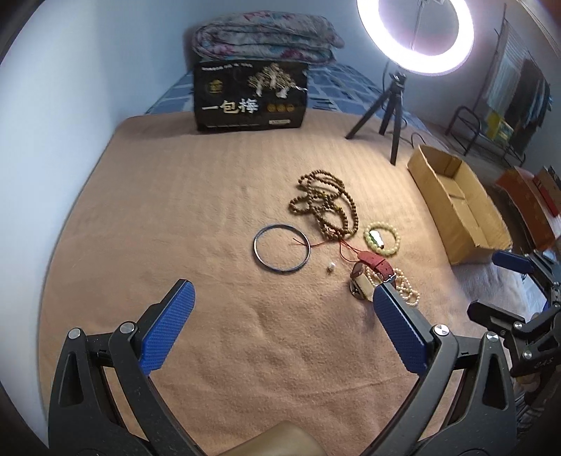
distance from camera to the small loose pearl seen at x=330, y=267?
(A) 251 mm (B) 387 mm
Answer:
A
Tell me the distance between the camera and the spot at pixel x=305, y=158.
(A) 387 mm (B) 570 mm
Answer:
A
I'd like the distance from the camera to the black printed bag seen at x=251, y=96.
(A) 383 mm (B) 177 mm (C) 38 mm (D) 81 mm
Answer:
A
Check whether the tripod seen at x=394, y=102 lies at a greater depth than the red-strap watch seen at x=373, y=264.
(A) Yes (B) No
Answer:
A
